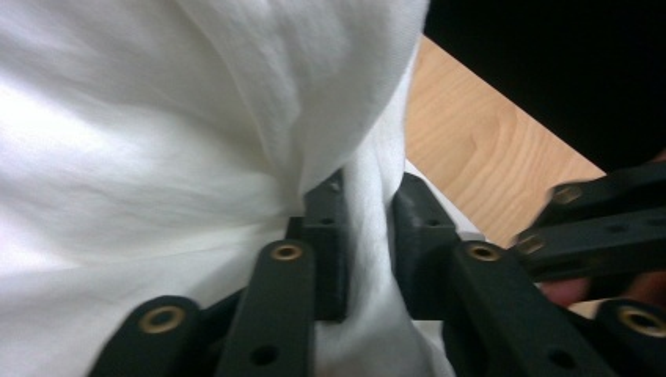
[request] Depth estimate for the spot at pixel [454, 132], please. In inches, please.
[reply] 12.5 in
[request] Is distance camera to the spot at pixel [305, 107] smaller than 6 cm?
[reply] no
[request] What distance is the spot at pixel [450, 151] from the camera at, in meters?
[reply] 0.302 m
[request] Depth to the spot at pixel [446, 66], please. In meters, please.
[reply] 0.370 m
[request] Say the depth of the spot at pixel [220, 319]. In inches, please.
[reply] 2.6 in
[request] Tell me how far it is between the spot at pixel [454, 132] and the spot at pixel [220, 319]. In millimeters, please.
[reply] 295 mm
